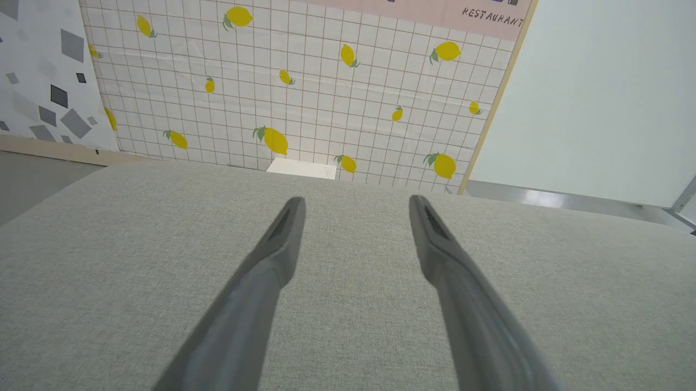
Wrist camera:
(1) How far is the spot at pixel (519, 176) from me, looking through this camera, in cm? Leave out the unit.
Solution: 116.9
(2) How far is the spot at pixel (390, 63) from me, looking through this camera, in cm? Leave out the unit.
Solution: 79.4
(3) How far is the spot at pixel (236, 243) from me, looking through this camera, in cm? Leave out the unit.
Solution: 27.9
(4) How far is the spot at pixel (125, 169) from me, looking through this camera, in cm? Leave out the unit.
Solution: 39.8
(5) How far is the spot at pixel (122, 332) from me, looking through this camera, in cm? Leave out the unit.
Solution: 18.8
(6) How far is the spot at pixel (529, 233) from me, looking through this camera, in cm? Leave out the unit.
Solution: 36.8
